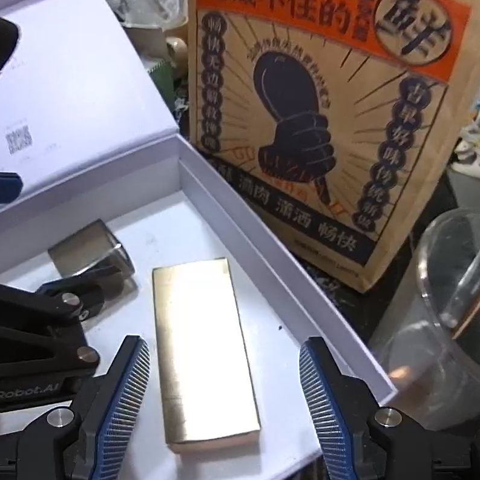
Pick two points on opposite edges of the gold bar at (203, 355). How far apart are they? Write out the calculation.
Real size: about 4.3 cm
Edges: (159, 362), (244, 349)
Apparent size = sqrt((244 - 159)^2 + (362 - 349)^2) = 86 px
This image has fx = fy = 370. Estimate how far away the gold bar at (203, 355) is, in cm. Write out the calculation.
Depth = focal length * real size / apparent size = 370 * 4.3 / 86 = 18.5 cm
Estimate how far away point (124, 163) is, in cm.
25.5
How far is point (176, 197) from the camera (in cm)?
29.8
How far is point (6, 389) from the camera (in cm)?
9.2
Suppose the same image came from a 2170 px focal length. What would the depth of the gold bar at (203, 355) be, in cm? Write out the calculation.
Depth = focal length * real size / apparent size = 2170 * 4.3 / 86 = 108.5 cm
